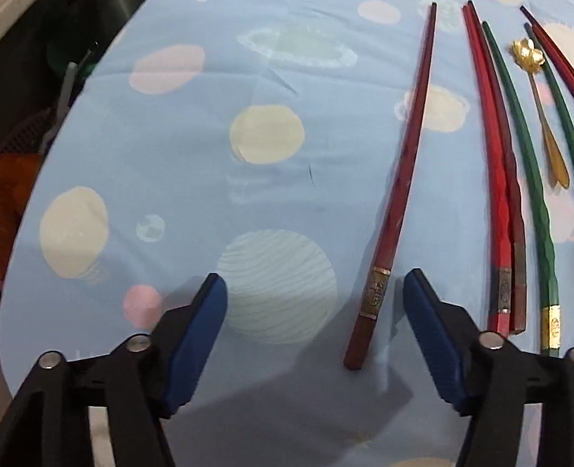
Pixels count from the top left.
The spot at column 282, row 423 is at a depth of 112 mm.
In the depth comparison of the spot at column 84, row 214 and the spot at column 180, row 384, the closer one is the spot at column 180, row 384.
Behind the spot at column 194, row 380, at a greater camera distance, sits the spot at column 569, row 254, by 37 mm.
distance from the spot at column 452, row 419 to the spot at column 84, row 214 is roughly 189 mm
